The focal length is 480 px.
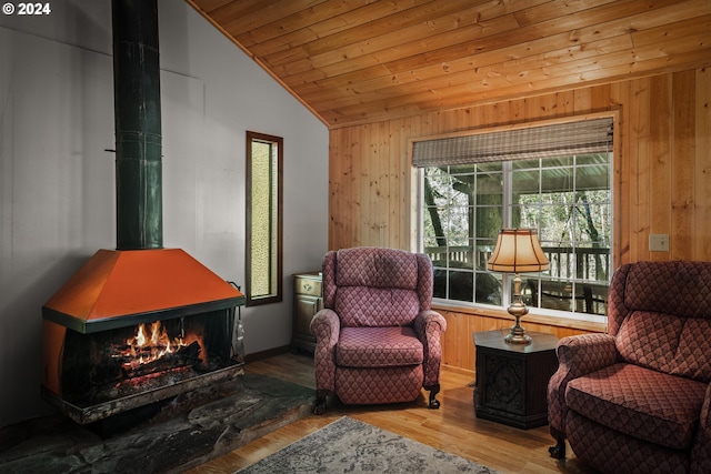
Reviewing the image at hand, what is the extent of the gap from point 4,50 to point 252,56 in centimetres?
187

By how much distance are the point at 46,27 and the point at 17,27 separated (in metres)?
0.17

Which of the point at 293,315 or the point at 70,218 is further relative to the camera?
the point at 293,315

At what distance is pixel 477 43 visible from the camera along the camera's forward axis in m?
3.31

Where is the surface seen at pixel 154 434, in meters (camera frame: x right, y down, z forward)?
(-1.12, 1.11, 2.70)

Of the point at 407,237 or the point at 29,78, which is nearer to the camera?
the point at 29,78

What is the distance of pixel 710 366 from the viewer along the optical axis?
97.7 inches

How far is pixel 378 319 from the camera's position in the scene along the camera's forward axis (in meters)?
3.73

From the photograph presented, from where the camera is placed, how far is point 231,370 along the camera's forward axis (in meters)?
3.18

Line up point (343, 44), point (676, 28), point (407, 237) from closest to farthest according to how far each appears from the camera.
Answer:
point (676, 28) → point (343, 44) → point (407, 237)

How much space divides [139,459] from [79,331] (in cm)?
72

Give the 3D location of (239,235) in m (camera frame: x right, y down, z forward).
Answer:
(-1.01, -0.01, 4.18)

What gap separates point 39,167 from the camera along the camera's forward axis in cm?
301

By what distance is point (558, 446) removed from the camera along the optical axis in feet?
8.62

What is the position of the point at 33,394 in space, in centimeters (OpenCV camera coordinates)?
(-201, 98, 301)

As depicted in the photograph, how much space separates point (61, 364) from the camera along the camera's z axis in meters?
2.69

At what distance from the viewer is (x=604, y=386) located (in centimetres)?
238

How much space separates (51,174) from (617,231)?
377cm

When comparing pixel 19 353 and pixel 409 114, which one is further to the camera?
pixel 409 114

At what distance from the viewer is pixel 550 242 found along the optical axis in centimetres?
381

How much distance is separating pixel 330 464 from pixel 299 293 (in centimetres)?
215

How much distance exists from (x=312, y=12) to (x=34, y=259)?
2.48 metres

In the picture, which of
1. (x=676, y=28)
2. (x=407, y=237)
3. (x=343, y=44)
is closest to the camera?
(x=676, y=28)
